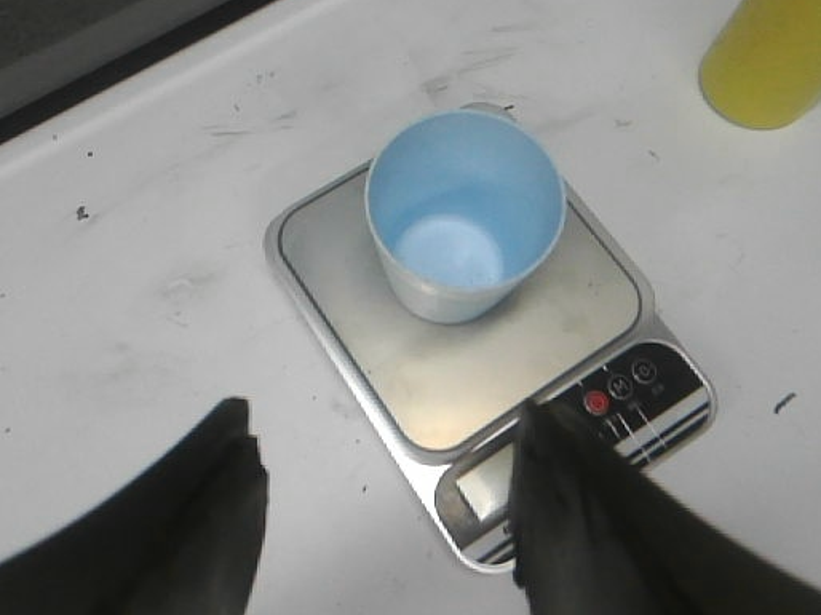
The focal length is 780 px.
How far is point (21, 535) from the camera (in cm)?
36.0
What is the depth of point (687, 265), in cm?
41.5
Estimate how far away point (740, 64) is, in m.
0.416
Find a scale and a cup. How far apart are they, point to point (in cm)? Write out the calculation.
Scale: pixel (579, 336), depth ≈ 36.3 cm
Cup: pixel (465, 195), depth ≈ 35.3 cm
Difference across the image ≈ 8.3 cm
Depth difference = 36.3 − 35.3 = 1.0 cm
Total distance = √(difference across the image² + depth difference²) = √(8.3² + 1.0²) = 8.4 cm
